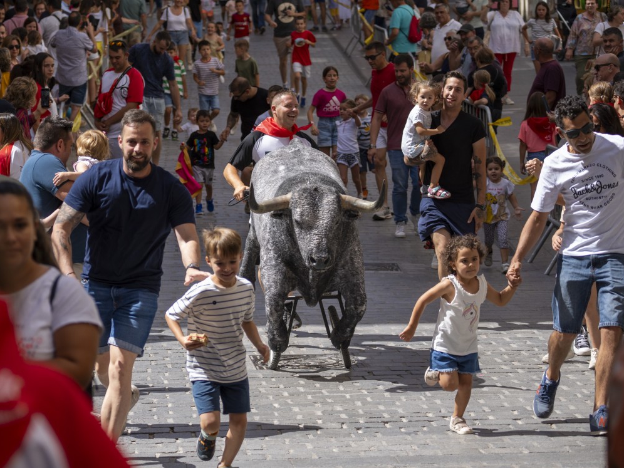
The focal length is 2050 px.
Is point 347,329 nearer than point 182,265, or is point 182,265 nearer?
point 347,329

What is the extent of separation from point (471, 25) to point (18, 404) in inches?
1489

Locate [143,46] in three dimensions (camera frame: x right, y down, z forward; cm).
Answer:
(-272, -304, 3314)

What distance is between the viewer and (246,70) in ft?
119

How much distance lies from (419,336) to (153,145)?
693 centimetres

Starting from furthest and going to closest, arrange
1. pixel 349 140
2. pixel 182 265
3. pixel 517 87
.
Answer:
pixel 517 87, pixel 349 140, pixel 182 265

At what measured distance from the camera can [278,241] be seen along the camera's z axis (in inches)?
630

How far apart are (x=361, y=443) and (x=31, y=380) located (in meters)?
10.6

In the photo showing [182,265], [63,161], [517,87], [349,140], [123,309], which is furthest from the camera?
[517,87]

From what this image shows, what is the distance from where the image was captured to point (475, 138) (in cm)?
1792

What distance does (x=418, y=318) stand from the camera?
44.3 feet

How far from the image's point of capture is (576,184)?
13.6 metres

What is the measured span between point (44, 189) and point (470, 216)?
5.28m

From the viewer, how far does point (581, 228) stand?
1371 centimetres

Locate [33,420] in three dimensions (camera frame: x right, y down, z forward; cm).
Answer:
(-40, 27, 296)

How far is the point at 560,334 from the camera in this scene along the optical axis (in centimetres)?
1379

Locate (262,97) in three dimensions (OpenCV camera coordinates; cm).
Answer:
(-69, -188, 2829)

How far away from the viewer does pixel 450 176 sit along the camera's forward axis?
59.0ft

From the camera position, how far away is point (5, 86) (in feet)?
83.2

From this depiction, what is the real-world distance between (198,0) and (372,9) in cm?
423

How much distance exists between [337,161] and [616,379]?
26.2 meters

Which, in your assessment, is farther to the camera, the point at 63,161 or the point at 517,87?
the point at 517,87

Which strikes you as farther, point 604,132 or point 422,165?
point 422,165
